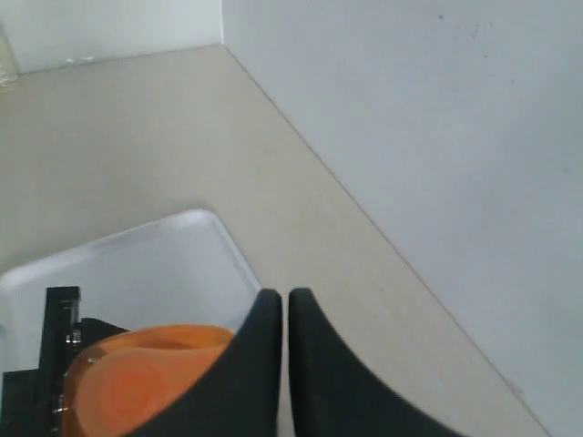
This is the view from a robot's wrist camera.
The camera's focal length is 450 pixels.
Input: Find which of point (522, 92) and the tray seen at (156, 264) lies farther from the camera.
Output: the tray seen at (156, 264)
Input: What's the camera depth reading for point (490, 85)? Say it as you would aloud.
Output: thirty-seven centimetres
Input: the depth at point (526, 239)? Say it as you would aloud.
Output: thirty-eight centimetres
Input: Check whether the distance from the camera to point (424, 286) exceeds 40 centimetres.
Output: yes
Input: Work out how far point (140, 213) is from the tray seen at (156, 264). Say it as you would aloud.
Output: nine centimetres
